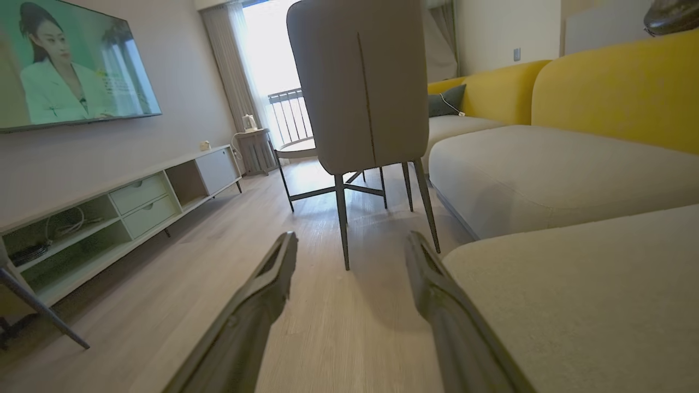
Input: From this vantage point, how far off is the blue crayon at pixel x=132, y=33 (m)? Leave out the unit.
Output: Not in the image
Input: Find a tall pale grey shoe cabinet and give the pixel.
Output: Can't see any tall pale grey shoe cabinet
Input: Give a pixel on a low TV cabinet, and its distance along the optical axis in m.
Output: x=108, y=207, 1.44 metres
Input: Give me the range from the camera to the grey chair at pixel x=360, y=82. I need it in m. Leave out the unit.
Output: 0.84
